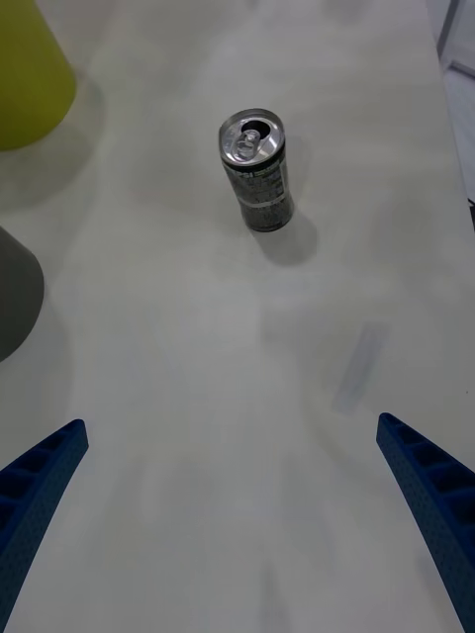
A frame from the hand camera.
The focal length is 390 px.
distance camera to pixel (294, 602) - 28 centimeters
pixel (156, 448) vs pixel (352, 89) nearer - pixel (156, 448)
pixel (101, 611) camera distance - 31 centimeters
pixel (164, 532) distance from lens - 32 centimeters
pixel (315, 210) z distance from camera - 38 centimeters
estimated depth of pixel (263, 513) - 31 centimeters
